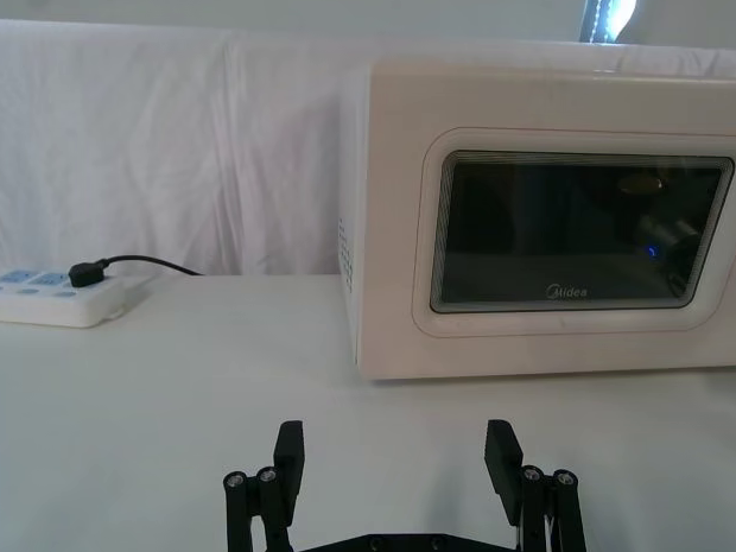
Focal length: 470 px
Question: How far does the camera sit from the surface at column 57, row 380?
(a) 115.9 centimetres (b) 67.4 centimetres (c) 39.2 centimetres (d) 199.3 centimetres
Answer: c

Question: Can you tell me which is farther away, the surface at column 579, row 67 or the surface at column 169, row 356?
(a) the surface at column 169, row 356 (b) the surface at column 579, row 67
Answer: b

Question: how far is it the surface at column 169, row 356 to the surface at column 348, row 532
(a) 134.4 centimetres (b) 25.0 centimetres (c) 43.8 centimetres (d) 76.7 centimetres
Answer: b

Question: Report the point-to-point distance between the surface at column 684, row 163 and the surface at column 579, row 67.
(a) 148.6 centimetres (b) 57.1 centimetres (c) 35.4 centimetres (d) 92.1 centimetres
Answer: c

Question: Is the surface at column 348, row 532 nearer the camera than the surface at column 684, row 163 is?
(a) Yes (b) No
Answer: a

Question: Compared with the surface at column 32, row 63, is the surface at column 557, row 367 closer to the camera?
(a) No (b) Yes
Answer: b

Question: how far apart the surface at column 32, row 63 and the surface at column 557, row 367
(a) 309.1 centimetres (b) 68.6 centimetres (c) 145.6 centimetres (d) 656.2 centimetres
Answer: b

